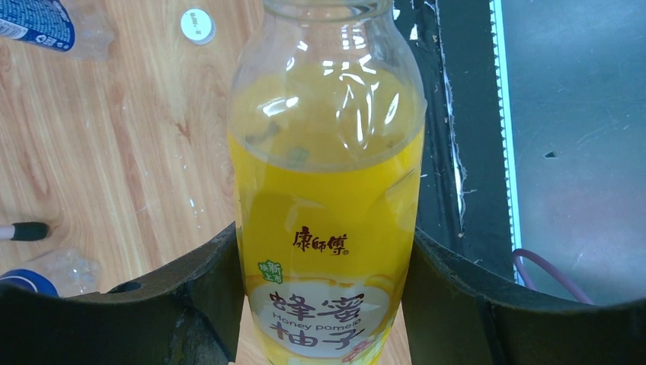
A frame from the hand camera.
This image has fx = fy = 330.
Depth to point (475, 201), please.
Roughly 14.1 inches
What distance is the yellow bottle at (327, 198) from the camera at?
Roughly 3.0 inches
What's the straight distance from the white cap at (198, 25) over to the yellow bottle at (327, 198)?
Roughly 12.1 inches
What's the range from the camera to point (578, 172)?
Roughly 14.1 inches
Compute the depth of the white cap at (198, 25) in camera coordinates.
Roughly 12.2 inches
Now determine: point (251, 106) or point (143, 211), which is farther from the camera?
Point (143, 211)
